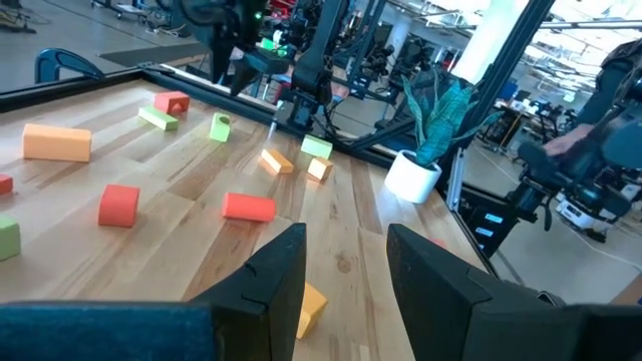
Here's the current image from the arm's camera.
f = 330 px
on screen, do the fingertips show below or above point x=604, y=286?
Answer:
above
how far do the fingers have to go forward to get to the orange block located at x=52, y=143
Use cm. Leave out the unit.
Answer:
26.1
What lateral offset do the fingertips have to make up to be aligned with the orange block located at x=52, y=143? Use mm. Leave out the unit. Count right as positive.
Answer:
-319
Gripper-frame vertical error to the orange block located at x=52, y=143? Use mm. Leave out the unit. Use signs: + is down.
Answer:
27
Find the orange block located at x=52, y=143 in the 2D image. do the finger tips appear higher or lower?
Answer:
lower
